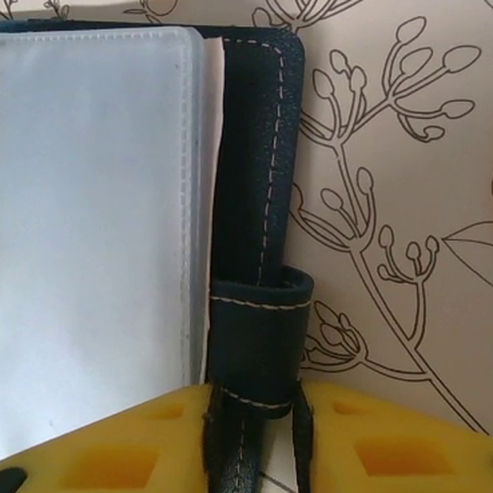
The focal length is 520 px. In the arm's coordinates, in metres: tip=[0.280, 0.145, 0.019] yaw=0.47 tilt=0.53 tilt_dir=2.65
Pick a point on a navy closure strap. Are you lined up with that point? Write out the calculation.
Navy closure strap: pixel (250, 329)
Where the gripper would land: (257, 406)
Offset right in the image ≈ 0.001 m
Offset up in the image ≈ 0.016 m
Image right, in the arm's axes = (cos(yaw), sin(yaw)) = (cos(0.47), sin(0.47)) = (0.892, 0.453)
Image up, in the arm's axes = (-sin(yaw), cos(yaw)) = (-0.453, 0.892)
Move = offset right * image right + offset up * image up = 0.001 * (0.892, 0.453) + 0.016 * (-0.453, 0.892) = (-0.006, 0.015) m
Goal = tip + move = (0.280, 0.145) + (-0.006, 0.015) = (0.274, 0.160) m
Distance to move = sqrt((-0.006)^2 + 0.015^2) = 0.016 m
Lined up (within 0.02 m)? 0.016 < 0.02, so yes
